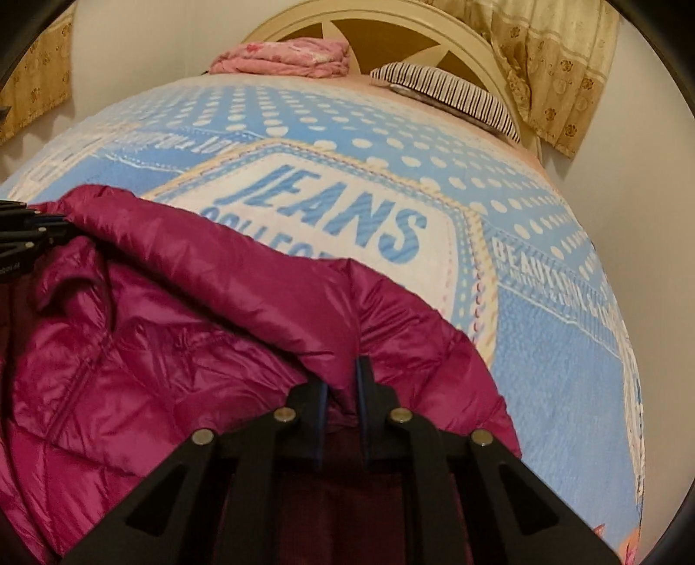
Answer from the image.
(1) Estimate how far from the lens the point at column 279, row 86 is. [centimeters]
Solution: Approximately 56.9 cm.
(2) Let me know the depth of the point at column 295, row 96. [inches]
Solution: Approximately 19.4 in.
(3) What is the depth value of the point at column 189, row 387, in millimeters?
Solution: Approximately 101 mm.
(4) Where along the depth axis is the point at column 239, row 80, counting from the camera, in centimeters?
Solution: Approximately 61.2 cm.
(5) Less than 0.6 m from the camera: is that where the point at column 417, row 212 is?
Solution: Yes.
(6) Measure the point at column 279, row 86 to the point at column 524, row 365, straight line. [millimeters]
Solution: Approximately 829 mm.
